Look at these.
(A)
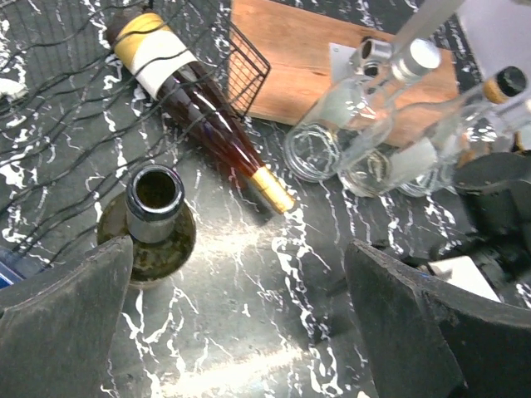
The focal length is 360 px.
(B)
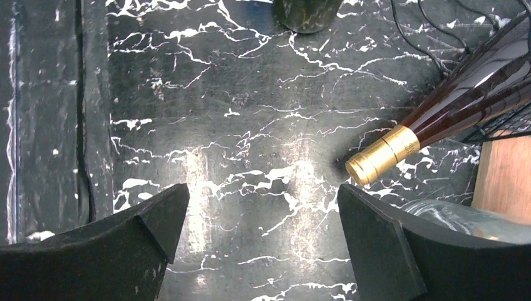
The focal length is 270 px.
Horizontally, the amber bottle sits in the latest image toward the right.
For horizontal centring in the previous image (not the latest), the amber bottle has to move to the right.
